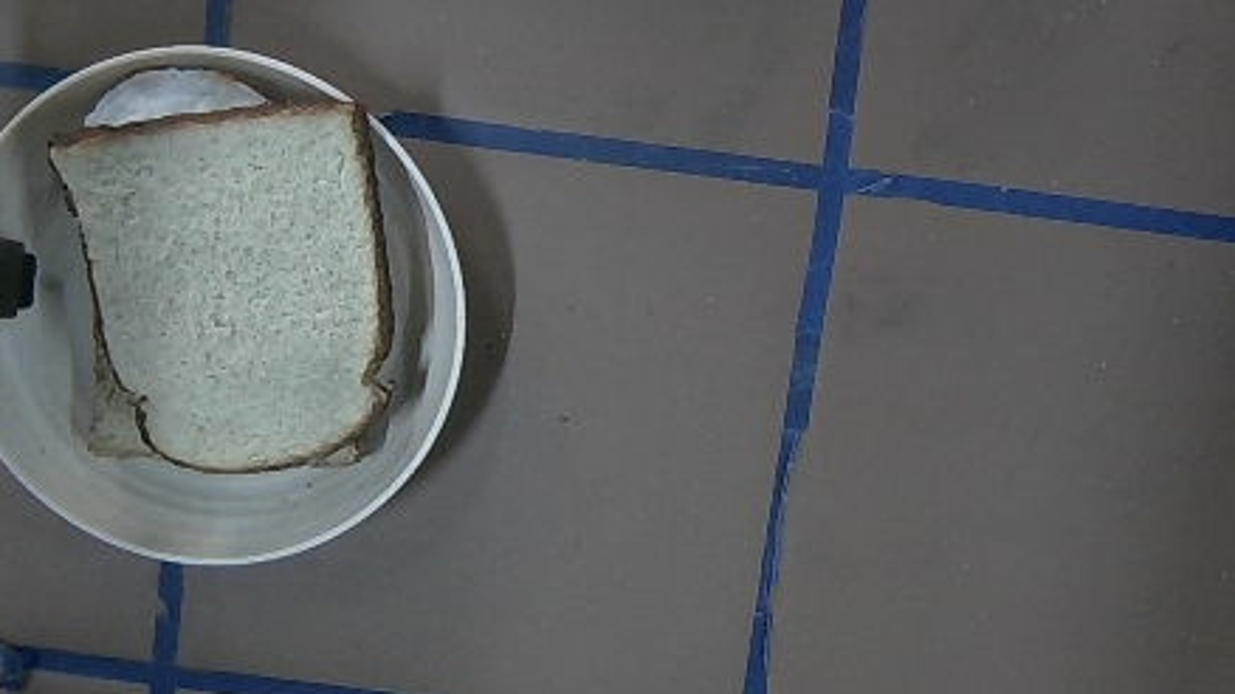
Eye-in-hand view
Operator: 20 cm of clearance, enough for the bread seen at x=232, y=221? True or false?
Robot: true
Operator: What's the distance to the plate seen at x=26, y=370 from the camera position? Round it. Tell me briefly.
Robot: The distance between the lens and the plate seen at x=26, y=370 is 52 cm.
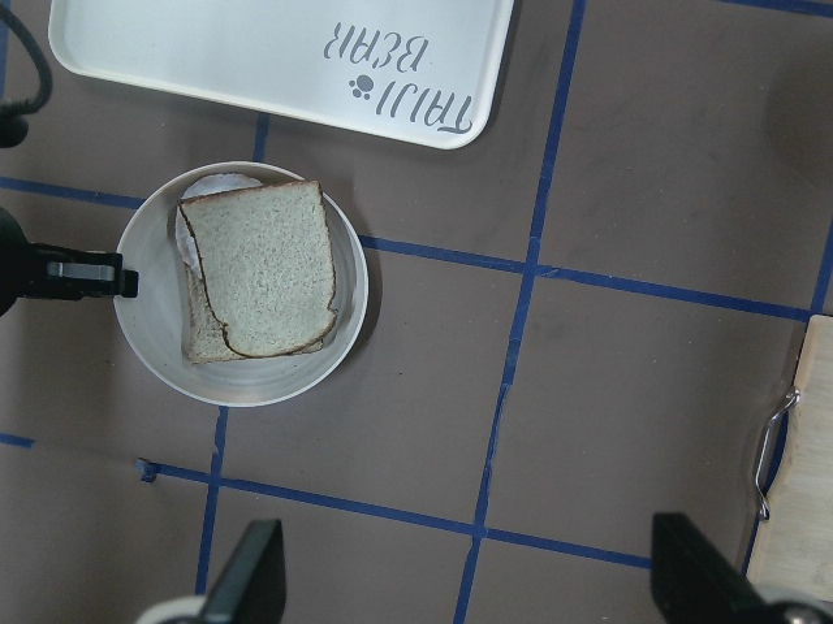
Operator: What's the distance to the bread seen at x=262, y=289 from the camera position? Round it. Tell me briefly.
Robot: The distance between the lens and the bread seen at x=262, y=289 is 49 cm.
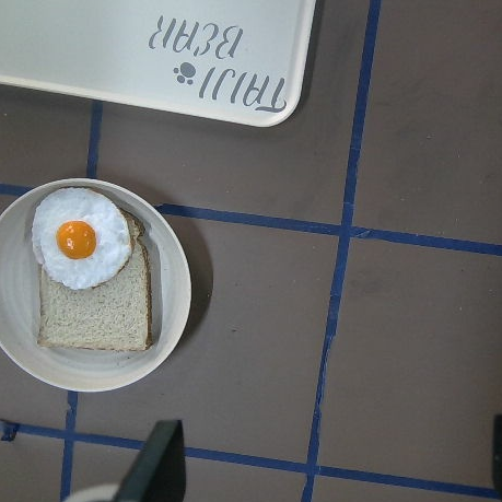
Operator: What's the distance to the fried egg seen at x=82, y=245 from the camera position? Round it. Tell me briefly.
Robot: The distance between the lens and the fried egg seen at x=82, y=245 is 46 cm.
